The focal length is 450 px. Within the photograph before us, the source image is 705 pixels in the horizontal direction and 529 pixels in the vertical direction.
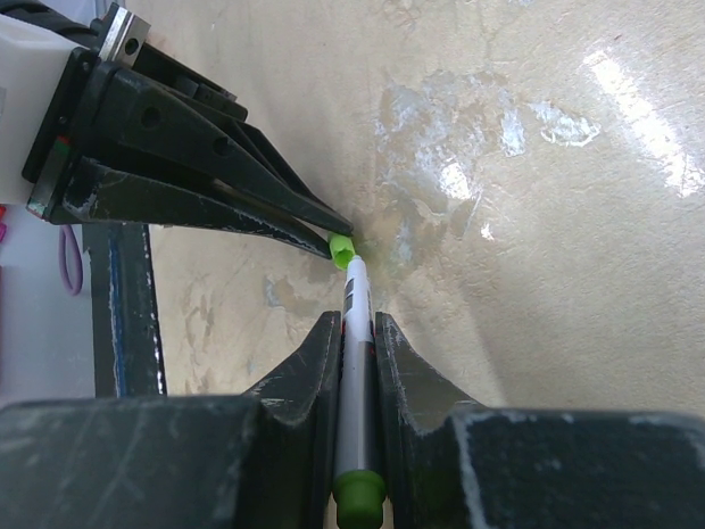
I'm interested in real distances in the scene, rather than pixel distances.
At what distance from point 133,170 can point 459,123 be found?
0.143 m

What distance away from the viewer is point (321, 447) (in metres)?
0.072

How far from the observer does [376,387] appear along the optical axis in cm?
11.0

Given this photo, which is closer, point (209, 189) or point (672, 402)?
point (672, 402)

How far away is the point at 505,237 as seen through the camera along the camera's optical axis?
0.186m

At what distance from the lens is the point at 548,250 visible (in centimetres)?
17.3

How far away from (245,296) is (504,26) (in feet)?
0.708

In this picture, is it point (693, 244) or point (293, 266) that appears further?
point (293, 266)

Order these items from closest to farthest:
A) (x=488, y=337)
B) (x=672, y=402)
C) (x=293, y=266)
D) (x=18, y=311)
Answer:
(x=672, y=402) → (x=488, y=337) → (x=293, y=266) → (x=18, y=311)

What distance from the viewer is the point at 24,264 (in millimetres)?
644

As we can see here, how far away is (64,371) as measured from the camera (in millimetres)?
478

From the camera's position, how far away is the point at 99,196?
0.517 feet

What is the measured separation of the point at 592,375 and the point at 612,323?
0.065 feet

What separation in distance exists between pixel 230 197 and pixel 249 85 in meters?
0.171

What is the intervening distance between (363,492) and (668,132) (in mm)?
156

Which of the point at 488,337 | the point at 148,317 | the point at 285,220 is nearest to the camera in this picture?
the point at 488,337

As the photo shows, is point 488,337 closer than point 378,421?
No

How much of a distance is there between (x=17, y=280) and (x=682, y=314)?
2.568ft

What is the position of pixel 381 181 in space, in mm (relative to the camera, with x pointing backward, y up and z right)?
(-236, 44, 15)

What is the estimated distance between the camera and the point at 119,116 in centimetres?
15.1

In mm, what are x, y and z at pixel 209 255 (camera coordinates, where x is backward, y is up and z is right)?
(-337, 7, -107)

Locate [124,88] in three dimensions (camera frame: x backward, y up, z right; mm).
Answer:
(-149, 58, -76)

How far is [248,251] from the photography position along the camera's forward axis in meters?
0.305
